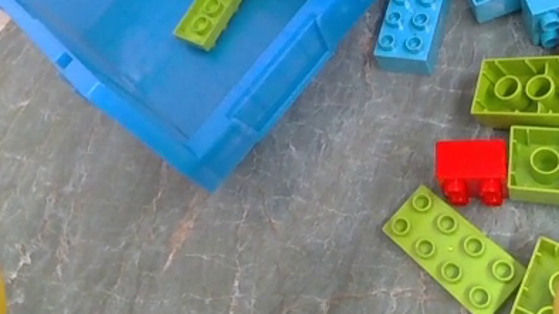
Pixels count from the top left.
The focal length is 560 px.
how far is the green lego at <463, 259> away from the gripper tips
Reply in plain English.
Looks like 19.9 cm.
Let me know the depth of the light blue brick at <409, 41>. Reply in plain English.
The depth is 31.9 cm.
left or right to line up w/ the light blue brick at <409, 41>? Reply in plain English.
Right.
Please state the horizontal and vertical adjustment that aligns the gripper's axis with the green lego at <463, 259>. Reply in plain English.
Move 8.8 cm to the right and 12.1 cm down.
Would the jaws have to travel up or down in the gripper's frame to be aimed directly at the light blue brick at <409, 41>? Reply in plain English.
You'd move down.
